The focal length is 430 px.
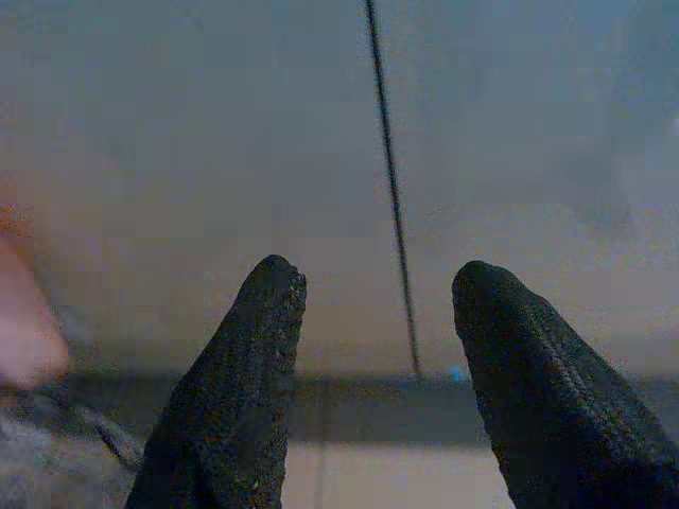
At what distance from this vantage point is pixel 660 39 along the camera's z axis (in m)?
0.17

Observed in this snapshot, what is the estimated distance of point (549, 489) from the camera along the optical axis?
0.06 m

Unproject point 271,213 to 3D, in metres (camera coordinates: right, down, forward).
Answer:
(-0.051, -0.029, 0.302)

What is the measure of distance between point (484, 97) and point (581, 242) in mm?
166

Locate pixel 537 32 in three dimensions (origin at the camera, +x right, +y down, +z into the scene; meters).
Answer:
(0.079, -0.092, 0.175)

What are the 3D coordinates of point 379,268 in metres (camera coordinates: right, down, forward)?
(0.030, 0.012, 0.370)

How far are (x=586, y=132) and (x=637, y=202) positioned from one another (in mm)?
83

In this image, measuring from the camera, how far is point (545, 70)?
18.9 cm

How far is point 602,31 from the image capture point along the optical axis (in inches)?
6.80

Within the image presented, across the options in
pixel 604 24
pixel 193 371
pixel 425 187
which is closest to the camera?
pixel 193 371

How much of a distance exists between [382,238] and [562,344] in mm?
257

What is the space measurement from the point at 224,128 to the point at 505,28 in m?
0.15

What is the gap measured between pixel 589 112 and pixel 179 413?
8.88 inches

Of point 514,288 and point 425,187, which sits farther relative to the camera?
point 425,187

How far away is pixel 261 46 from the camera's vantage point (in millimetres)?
189

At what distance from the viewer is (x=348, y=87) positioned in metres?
0.20

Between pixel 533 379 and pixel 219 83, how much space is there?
0.20 meters

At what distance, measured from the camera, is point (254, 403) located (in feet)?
0.21

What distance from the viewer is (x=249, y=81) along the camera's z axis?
0.20 metres

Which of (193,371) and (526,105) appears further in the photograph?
(526,105)

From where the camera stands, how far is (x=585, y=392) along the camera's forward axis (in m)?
0.06

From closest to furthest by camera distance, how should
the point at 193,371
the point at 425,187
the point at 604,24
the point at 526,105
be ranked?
1. the point at 193,371
2. the point at 604,24
3. the point at 526,105
4. the point at 425,187

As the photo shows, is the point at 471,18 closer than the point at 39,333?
Yes
